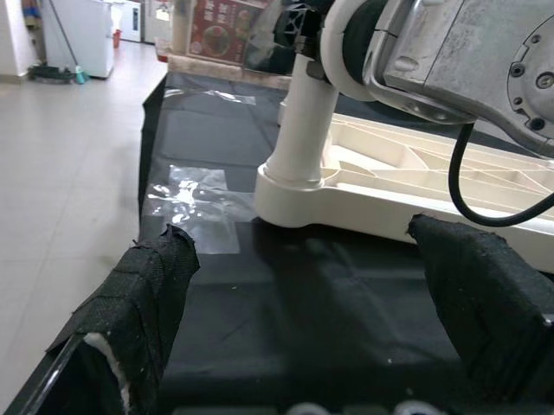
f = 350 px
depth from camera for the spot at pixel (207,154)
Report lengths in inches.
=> Estimated at 16.4 inches.
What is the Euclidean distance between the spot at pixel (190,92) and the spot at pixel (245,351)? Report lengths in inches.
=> Somewhere around 22.2 inches.
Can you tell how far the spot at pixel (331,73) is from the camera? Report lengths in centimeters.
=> Approximately 20.6 centimeters.
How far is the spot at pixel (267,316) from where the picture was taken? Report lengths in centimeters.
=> Looks like 21.3 centimeters.
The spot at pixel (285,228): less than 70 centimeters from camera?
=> yes
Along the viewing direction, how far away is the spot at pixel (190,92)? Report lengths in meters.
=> Roughly 0.651 meters.
